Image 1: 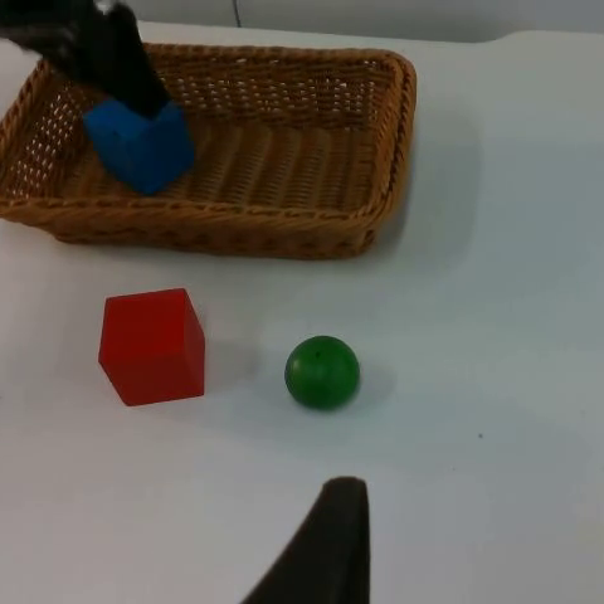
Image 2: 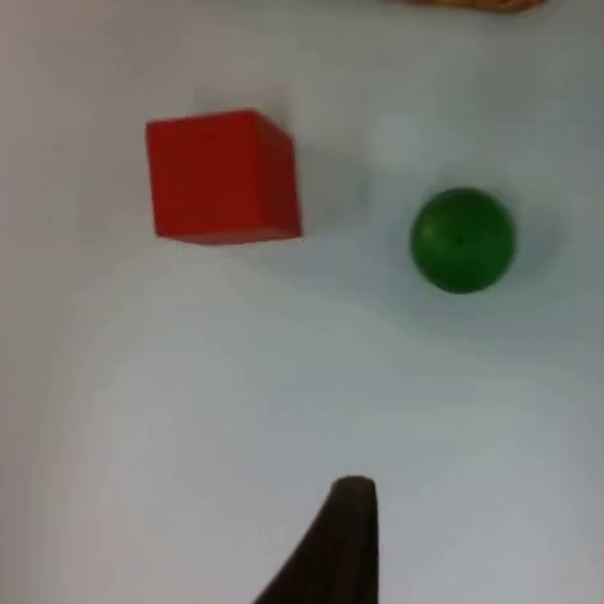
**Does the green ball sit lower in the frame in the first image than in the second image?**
Yes

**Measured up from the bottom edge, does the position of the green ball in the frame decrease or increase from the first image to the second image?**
Increase

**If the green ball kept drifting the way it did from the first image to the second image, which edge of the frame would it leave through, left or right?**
Right

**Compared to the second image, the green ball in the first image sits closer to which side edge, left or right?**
Left

